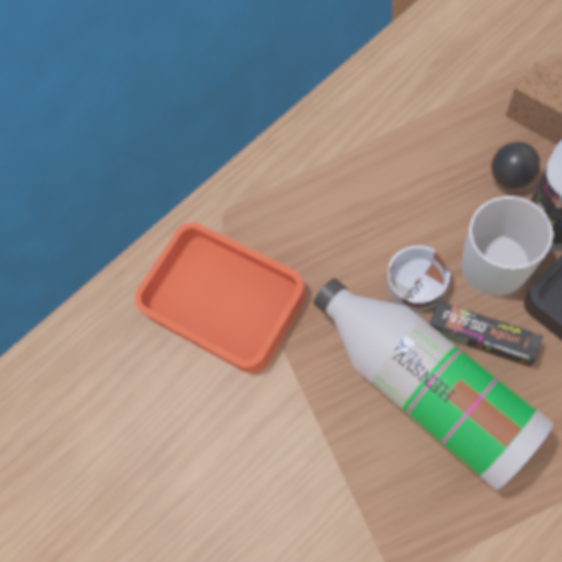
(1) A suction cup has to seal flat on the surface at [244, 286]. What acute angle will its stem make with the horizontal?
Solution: 90 deg.
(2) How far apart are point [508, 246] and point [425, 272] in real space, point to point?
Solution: 78 mm.
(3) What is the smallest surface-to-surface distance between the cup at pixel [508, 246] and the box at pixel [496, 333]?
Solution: 27 mm.
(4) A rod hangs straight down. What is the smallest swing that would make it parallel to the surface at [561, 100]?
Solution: 89 deg.
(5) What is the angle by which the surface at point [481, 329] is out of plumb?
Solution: 89 deg.
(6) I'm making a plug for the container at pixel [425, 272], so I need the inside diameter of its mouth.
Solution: 49 mm.
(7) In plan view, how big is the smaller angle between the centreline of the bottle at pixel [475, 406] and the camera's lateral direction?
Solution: 44 deg.
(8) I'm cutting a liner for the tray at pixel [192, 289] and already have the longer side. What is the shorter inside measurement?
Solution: 87 mm.
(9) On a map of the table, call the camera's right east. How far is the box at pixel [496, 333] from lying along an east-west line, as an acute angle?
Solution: 23 deg.
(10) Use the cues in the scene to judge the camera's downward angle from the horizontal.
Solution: 67 deg.
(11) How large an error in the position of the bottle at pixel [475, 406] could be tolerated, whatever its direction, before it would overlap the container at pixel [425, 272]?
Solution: 11 mm.
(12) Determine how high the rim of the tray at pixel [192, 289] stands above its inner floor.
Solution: 19 mm.
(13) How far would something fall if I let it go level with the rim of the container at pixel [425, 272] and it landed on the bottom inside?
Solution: 23 mm.
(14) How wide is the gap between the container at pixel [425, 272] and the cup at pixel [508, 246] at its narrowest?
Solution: 15 mm.
